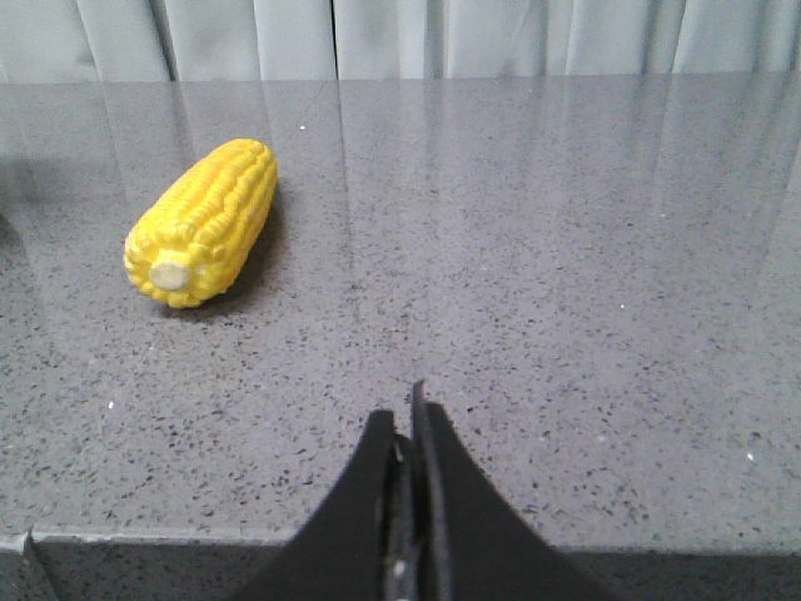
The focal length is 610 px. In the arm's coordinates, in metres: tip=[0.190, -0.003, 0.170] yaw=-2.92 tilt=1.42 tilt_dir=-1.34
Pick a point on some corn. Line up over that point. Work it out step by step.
Corn: at (188, 247)
Spot straight below the gripper: below the picture
Offset right in the picture ≈ -0.096 m
Offset up in the picture ≈ 0.155 m
Picture right, in the arm's axes = (cos(yaw), sin(yaw)) = (cos(-2.92), sin(-2.92)) = (-0.976, -0.220)
Picture up, in the arm's axes = (-sin(yaw), cos(yaw)) = (0.220, -0.976)
Move = offset right × picture right + offset up × picture up = -0.096 × (-0.976, -0.220) + 0.155 × (0.220, -0.976) = (0.128, -0.130) m
Target = tip + move = (0.190, -0.003) + (0.128, -0.130) = (0.318, -0.133) m
Length of the move = √(0.128² + (-0.130)²) = 0.182 m
Already lined up (within 0.02 m)? 0.182 ≥ 0.02, so no
